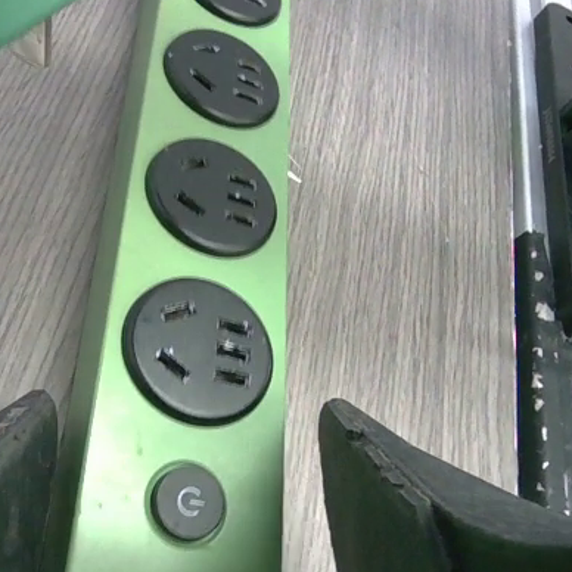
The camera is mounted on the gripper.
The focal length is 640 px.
Edge to edge, the black power button spans 16 mm.
Measured from the camera, the black power button is 133 mm away.
